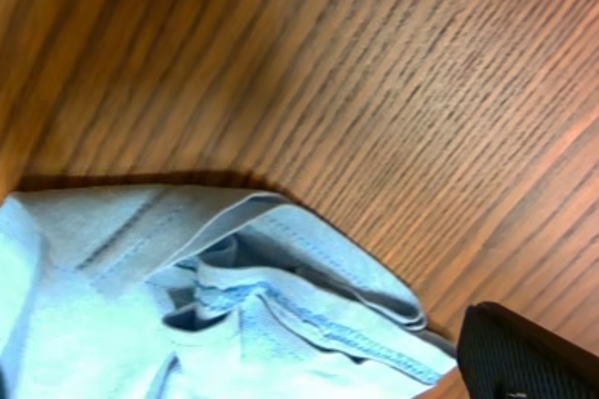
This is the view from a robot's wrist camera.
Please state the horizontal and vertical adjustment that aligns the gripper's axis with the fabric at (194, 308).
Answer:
left 1.0 centimetres / down 3.8 centimetres
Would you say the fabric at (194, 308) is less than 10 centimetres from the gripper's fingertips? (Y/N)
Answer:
Y
